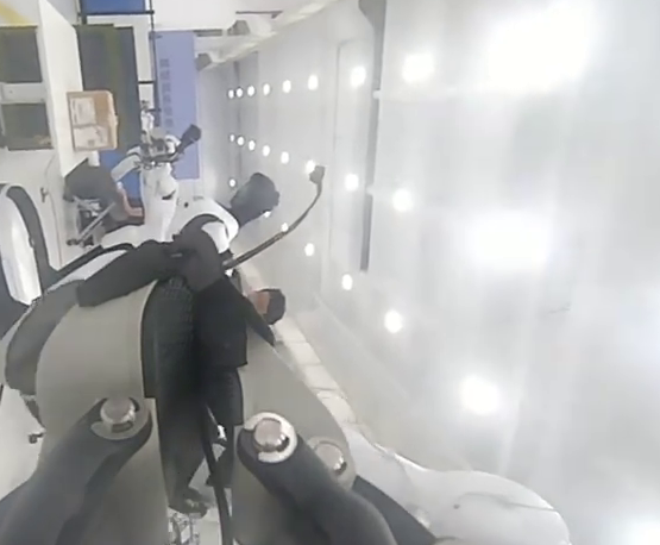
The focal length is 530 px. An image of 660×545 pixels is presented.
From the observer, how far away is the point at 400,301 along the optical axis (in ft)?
18.82

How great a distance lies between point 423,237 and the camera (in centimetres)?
546.4

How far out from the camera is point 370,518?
0.08 m

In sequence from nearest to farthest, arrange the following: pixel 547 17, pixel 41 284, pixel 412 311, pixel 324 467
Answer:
pixel 324 467 < pixel 41 284 < pixel 547 17 < pixel 412 311

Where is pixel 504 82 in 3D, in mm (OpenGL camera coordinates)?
(1269, 1475, -4721)

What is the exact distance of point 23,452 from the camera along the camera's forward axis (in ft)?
9.09

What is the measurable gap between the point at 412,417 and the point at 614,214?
2.59 meters

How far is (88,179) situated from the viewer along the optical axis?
8.522 feet

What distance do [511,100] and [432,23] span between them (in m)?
1.20

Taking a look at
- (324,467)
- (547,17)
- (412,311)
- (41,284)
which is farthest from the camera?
(412,311)

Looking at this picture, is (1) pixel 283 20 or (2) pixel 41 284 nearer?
(2) pixel 41 284

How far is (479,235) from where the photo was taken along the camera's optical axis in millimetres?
4971

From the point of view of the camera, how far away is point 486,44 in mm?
4841

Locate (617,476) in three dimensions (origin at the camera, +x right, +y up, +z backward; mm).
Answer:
(1891, -1439, -4182)

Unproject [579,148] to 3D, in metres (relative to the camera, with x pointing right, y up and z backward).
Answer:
(1.642, 0.848, -4.296)

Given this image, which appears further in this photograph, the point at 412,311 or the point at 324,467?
the point at 412,311

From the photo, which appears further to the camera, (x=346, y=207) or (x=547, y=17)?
(x=346, y=207)

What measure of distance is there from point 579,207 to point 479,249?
2.806 feet

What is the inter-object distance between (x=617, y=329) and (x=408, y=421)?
2174 millimetres

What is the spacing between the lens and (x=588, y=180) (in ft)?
14.06

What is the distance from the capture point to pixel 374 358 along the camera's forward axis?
19.965 ft

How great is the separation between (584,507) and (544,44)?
3405 millimetres

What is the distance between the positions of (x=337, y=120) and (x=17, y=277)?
16.313 ft
